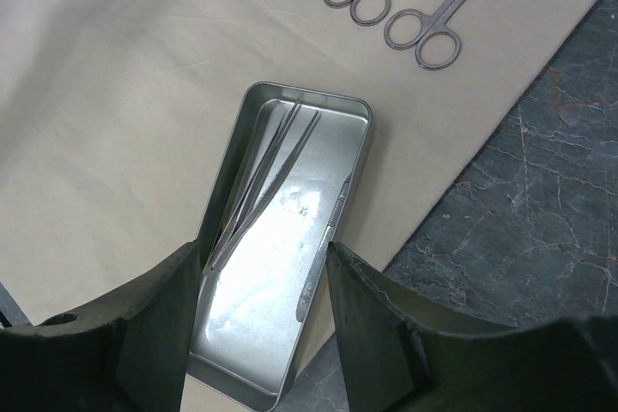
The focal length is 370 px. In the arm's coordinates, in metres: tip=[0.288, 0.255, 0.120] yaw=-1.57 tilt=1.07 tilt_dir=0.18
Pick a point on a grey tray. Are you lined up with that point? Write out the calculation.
Grey tray: pixel (257, 296)
Where the gripper would land, going straight down: (313, 256)
Error right in the image ≈ -0.041 m
Error up in the image ≈ -0.028 m
Image right, in the arm's axes = (cos(yaw), sin(yaw)) = (cos(-1.57), sin(-1.57)) = (0.001, -1.000)
Image up, in the arm's axes = (-sin(yaw), cos(yaw)) = (1.000, 0.001)
Move = error right · image right + error up · image up = -0.041 · (0.001, -1.000) + (-0.028) · (1.000, 0.001) = (-0.028, 0.041) m
Target = tip + move = (0.288, 0.255) + (-0.028, 0.041) = (0.260, 0.296) m
Length of the move = √((-0.028)² + 0.041²) = 0.050 m
Lined up (within 0.02 m)? 0.050 ≥ 0.02, so no
